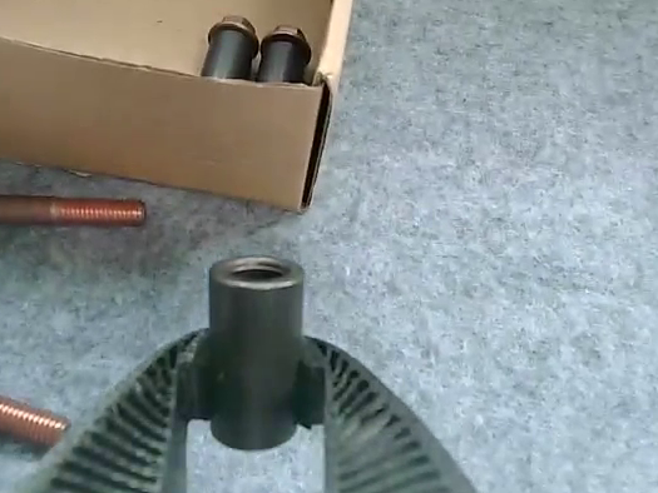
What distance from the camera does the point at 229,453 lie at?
0.162 metres

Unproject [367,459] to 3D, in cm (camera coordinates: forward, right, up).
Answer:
(8.9, 0.6, -3.3)

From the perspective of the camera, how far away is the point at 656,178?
0.232 metres

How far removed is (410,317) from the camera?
19.0cm

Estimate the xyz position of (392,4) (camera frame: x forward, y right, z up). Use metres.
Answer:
(0.264, 0.029, 0.112)

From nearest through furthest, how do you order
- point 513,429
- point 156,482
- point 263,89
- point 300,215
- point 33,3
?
point 156,482, point 263,89, point 513,429, point 300,215, point 33,3

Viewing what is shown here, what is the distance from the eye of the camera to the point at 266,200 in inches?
7.85

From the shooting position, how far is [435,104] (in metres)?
0.236

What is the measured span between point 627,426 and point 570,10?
0.643 feet

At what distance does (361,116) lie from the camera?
22.8cm

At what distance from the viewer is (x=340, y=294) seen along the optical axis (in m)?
0.190

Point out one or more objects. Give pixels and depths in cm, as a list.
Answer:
- black sleeve (252, 348): 10.7 cm
- cardboard box (98, 110): 16.3 cm

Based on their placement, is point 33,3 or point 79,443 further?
point 33,3

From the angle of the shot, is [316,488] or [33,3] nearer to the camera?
[316,488]

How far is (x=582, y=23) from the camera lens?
27.5 centimetres

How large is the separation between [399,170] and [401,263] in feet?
0.130

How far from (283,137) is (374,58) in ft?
0.323
